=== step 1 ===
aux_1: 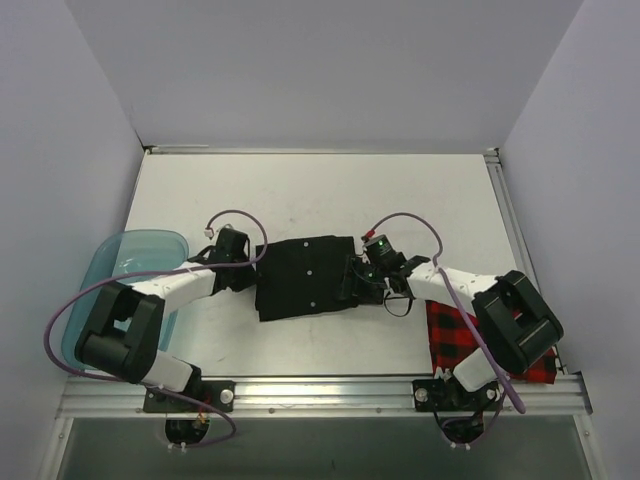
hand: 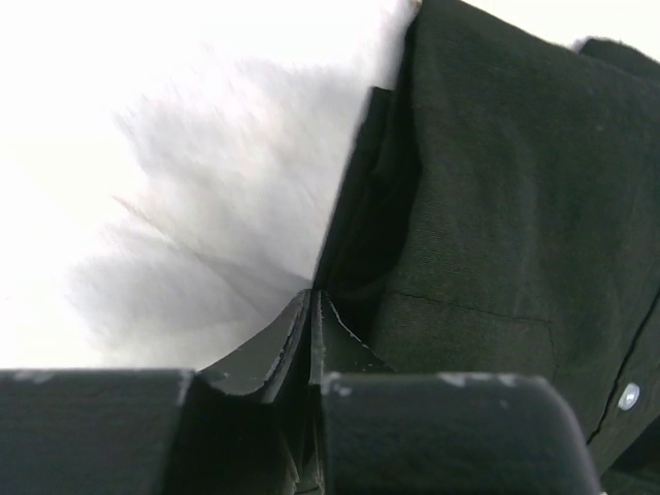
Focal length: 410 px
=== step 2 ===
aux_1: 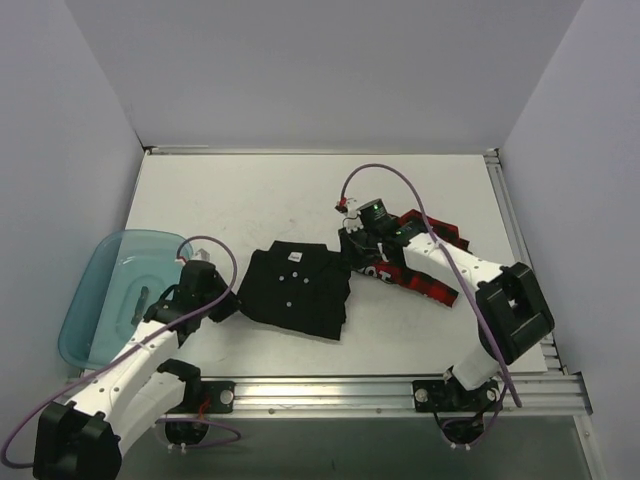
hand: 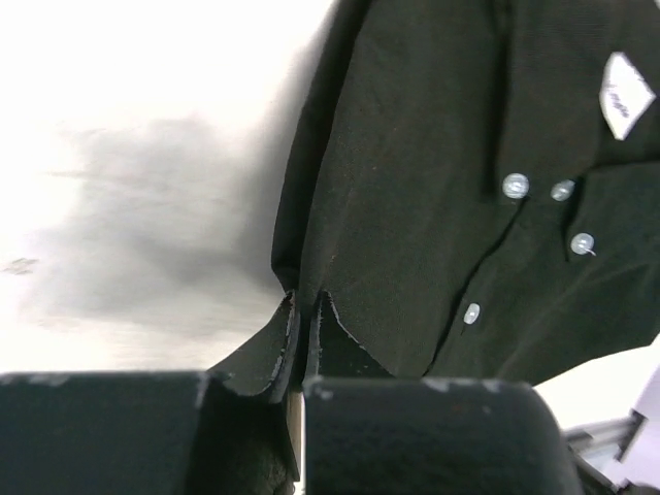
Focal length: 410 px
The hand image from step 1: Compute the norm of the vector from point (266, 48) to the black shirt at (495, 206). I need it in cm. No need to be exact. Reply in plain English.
The segment joining point (266, 48) and the black shirt at (495, 206) has a length of 10 cm.
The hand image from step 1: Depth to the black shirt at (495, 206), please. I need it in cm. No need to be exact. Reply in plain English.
The depth of the black shirt at (495, 206) is 15 cm.
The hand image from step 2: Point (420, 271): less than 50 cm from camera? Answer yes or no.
Yes
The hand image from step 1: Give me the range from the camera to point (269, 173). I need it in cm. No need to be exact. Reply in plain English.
Point (269, 173) is at a depth of 13 cm.
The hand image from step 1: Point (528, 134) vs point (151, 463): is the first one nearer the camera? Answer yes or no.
No
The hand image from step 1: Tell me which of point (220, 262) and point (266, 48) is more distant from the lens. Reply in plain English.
In terms of distance to the camera, between point (220, 262) and point (266, 48) the larger belongs to point (220, 262).
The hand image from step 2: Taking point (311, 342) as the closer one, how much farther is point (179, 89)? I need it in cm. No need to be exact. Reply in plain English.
How much farther point (179, 89) is than point (311, 342) from the camera: 5 cm.
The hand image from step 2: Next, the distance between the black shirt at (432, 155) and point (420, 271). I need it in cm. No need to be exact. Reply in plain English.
The real-world distance between the black shirt at (432, 155) and point (420, 271) is approximately 6 cm.
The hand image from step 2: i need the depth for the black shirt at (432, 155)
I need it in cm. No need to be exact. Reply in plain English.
The black shirt at (432, 155) has a depth from the camera of 20 cm.
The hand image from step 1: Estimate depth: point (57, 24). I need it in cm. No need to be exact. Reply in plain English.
Seen from the camera, point (57, 24) lies at a depth of 10 cm.
